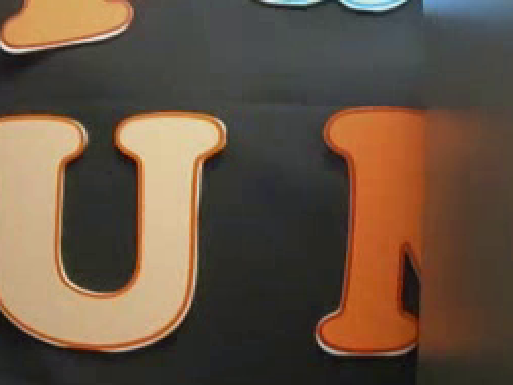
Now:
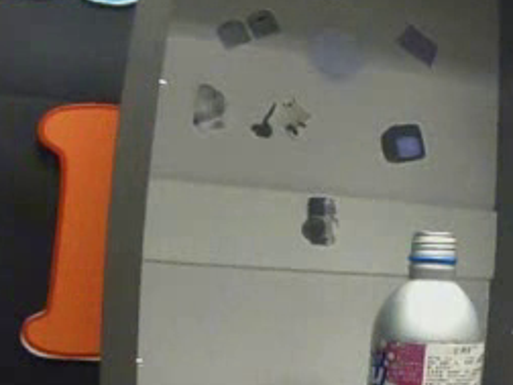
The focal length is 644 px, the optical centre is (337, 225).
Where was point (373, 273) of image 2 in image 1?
out of view
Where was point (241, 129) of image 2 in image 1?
out of view
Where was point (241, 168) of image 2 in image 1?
out of view
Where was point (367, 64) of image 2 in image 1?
out of view
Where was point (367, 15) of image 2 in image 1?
out of view
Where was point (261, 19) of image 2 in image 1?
out of view
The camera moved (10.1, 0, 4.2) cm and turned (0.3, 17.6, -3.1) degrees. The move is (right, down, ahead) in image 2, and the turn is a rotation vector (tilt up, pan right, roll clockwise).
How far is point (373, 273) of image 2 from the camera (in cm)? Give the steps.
In image 1: out of view, so can't triangulate
Estimated depth ≈ 59.5 cm
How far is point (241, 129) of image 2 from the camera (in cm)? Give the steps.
In image 1: out of view, so can't triangulate
Estimated depth ≈ 56.8 cm
